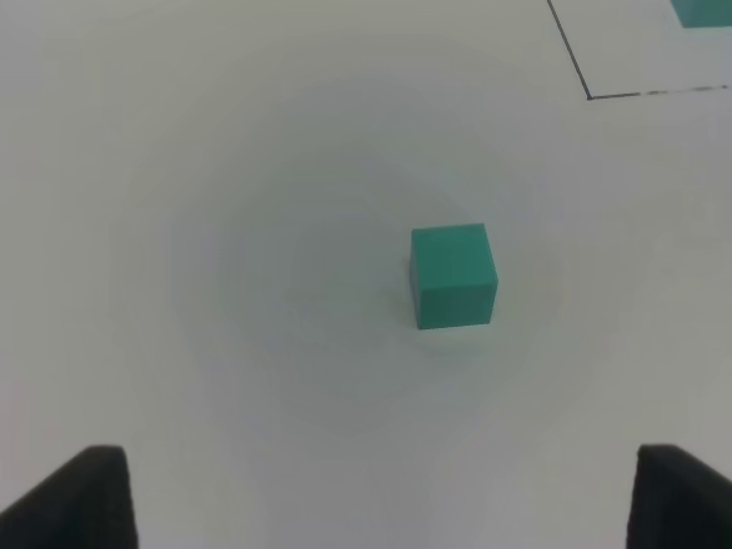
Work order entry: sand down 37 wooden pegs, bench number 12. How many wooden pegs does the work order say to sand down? The work order says to sand down 37 wooden pegs.
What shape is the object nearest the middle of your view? It is shaped like a cube.
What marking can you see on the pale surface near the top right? There are thin dark lines that meet at a corner.
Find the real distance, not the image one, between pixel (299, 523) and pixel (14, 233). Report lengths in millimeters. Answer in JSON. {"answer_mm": 255}
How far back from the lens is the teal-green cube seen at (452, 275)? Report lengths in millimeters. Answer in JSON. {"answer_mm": 394}
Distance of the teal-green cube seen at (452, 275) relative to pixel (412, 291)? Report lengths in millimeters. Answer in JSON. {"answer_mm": 47}
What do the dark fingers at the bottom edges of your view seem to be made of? They look like they are made of black plastic or rubber, though they are too blurry to be certain.
